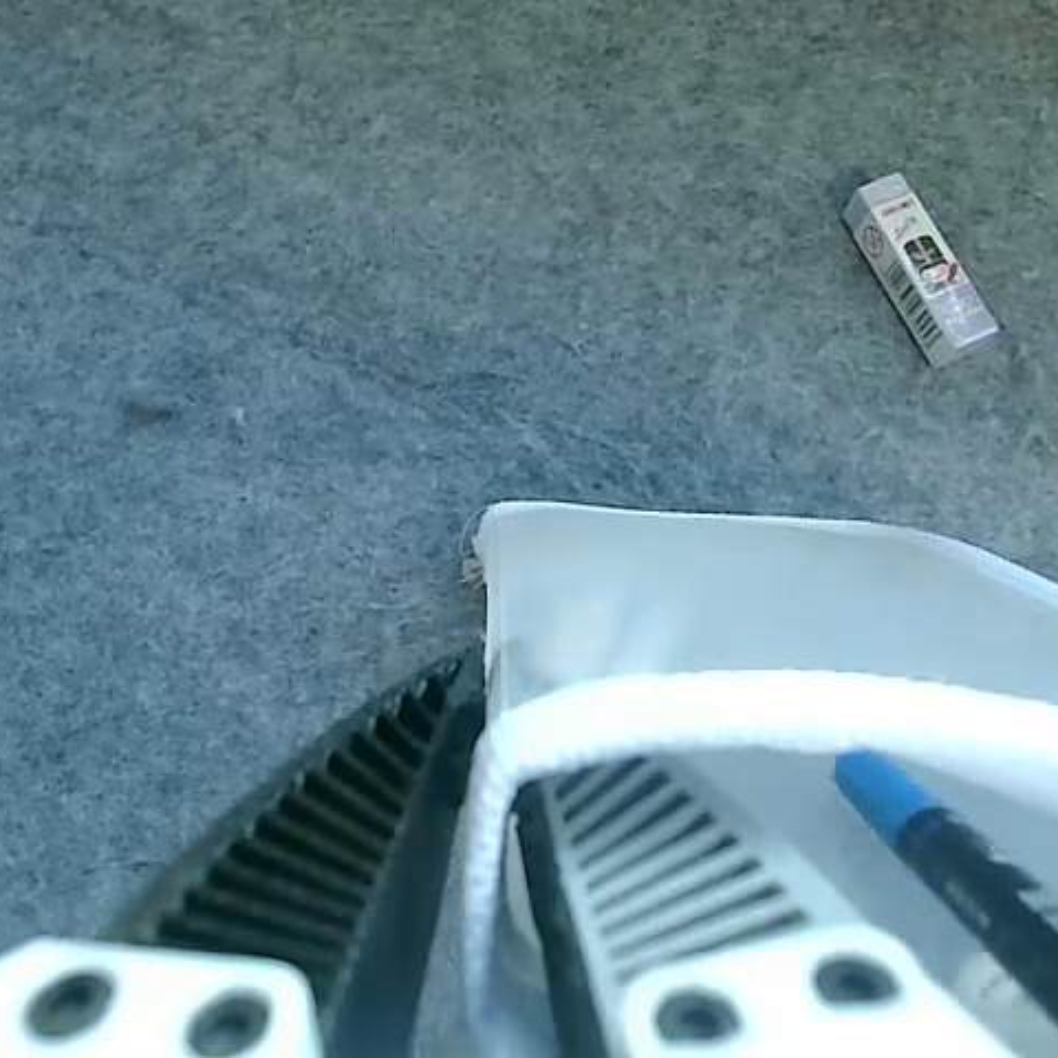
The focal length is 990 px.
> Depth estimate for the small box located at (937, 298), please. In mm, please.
293 mm
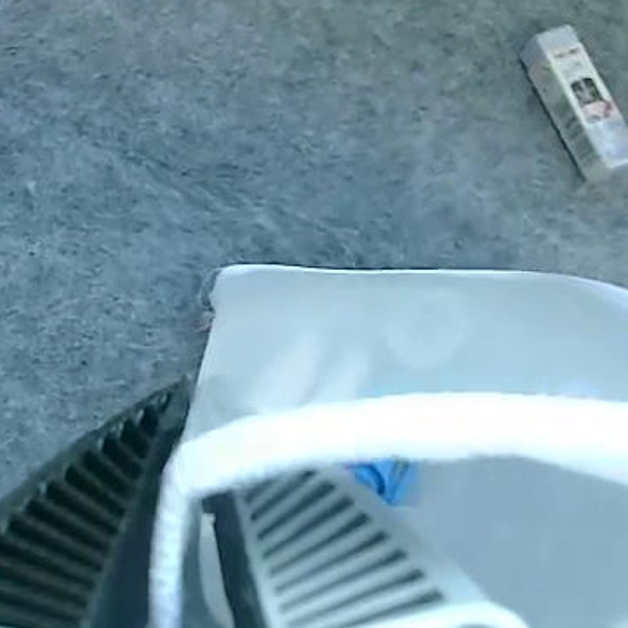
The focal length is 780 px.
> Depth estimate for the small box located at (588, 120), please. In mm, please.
289 mm
